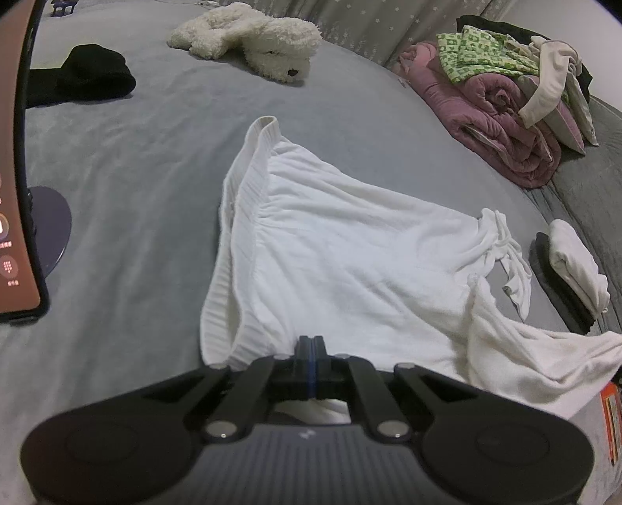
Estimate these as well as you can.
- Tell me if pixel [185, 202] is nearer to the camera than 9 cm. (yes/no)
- no
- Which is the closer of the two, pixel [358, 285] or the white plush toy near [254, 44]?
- pixel [358, 285]
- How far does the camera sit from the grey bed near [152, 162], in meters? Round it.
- 0.19 m
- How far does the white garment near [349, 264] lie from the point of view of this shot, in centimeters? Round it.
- 20 cm
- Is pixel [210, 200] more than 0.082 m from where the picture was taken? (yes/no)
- yes
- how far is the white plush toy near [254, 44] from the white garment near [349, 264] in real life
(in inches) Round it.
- 15 in
